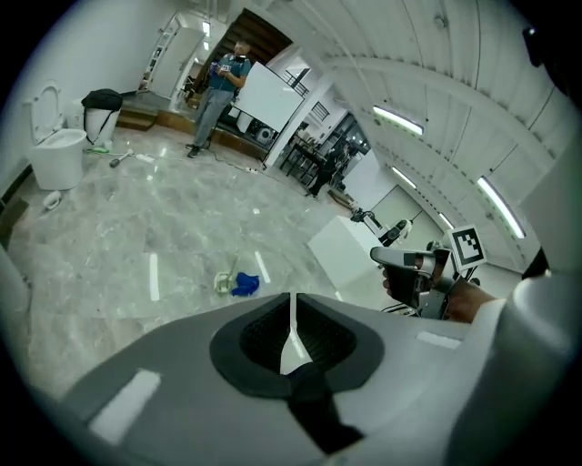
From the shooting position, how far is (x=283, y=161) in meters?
3.569

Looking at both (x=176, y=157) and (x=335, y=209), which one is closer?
(x=176, y=157)

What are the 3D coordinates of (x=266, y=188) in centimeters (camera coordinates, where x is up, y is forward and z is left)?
(67.2, 222.7, 43.9)

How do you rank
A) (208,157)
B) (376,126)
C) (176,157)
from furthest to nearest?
(376,126) > (208,157) > (176,157)

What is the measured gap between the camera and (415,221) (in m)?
4.640

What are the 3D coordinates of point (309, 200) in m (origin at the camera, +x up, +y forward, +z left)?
(0.673, 3.215, -0.397)

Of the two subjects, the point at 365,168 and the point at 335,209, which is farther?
the point at 365,168

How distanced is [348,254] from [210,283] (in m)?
1.344

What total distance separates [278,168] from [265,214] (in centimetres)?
233.5

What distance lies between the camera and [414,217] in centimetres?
463.8

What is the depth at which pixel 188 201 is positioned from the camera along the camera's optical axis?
42.24 inches

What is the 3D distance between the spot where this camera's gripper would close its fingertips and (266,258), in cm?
118.2

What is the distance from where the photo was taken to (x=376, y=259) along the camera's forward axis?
8.06 inches

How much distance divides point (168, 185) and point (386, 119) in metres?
4.504

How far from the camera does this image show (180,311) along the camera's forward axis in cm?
55.9

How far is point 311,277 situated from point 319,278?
133 millimetres

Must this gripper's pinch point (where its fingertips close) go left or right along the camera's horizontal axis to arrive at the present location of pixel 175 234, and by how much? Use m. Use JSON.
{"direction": "left", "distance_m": 0.868}

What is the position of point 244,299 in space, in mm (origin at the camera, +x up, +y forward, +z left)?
(-490, 851, 336)

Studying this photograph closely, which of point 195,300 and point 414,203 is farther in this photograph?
point 414,203

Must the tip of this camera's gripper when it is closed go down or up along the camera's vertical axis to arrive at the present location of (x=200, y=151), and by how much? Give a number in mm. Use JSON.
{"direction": "up", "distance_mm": 1274}

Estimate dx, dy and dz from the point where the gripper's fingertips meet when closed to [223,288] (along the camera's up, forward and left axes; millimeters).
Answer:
(-321, 659, 447)

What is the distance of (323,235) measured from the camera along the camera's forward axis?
1675 mm

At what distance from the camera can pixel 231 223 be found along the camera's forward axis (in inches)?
49.16

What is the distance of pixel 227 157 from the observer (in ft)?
7.058

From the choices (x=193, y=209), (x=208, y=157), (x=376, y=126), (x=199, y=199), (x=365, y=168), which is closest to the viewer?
(x=193, y=209)

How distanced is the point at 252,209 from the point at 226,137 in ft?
6.522

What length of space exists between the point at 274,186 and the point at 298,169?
158.3cm
